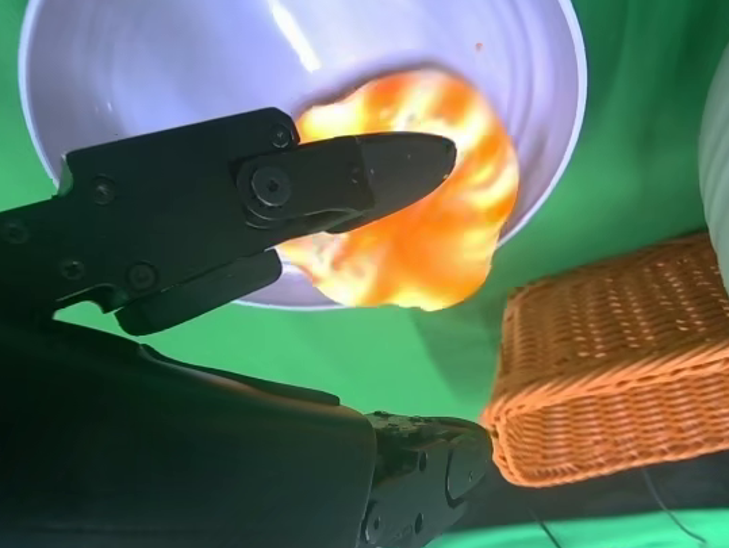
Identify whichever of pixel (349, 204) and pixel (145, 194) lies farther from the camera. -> pixel (349, 204)
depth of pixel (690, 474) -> 734 millimetres
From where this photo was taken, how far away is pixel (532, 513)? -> 753 millimetres
